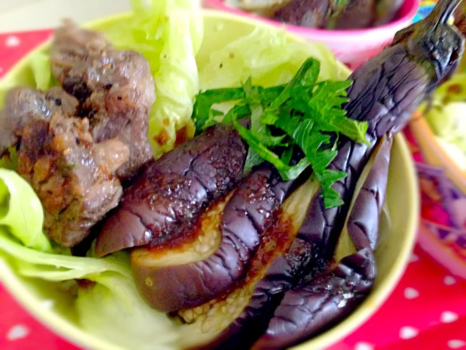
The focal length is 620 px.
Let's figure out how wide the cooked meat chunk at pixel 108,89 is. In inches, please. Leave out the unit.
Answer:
1.0
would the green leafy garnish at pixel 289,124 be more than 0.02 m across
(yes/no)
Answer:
Yes.
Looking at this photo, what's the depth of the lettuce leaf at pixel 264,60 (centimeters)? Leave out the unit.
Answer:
22.5
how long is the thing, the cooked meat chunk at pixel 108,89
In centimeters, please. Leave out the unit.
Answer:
5.0
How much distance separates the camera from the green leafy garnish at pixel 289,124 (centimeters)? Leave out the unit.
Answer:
19.8
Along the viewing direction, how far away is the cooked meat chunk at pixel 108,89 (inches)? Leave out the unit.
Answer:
7.7
